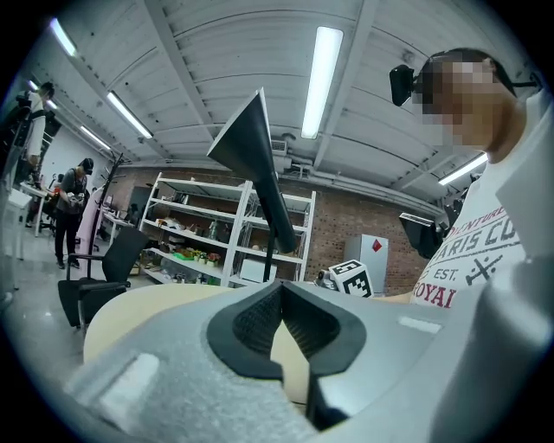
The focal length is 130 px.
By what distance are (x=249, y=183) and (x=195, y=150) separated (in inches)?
81.77

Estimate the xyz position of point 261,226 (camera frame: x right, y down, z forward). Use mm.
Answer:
(-265, 114, 2185)

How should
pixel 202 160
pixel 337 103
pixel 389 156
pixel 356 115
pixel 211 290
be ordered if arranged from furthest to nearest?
pixel 202 160
pixel 389 156
pixel 356 115
pixel 337 103
pixel 211 290

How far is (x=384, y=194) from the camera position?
2.184 m

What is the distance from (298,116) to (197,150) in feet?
8.144

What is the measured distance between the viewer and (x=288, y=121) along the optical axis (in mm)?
1662

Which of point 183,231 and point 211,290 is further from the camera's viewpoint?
point 183,231

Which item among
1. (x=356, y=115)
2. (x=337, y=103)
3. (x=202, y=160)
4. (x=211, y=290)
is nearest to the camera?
(x=211, y=290)

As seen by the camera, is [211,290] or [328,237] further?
[328,237]

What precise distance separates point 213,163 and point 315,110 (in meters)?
2.411

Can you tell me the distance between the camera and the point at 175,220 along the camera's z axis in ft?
7.086

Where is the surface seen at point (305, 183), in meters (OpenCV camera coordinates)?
(0.581, -0.731, 2.583)

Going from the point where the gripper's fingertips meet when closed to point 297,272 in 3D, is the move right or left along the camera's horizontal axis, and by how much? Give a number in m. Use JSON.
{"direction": "right", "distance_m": 0.316}

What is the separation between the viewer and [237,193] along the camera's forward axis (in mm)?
2028

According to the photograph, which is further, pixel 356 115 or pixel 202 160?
pixel 202 160

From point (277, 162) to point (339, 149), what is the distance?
3.626ft

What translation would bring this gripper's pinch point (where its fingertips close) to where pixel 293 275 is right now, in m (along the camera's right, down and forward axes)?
(0.272, 0.914, 2.023)

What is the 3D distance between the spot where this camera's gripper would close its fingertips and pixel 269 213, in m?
0.144

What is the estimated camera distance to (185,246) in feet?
7.166

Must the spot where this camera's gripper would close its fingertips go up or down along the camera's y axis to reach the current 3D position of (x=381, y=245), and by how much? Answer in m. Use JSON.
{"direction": "down", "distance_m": 0.336}

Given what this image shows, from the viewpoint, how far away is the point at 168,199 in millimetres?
2394

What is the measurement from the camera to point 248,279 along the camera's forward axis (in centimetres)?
159.3

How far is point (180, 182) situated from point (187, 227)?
82.3 centimetres

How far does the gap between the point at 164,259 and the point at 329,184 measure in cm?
347.6

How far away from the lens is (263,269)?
1.616m

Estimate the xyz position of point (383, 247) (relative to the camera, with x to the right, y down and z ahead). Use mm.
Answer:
(1593, 417, 1638)

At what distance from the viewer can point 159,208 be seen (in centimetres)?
236.4
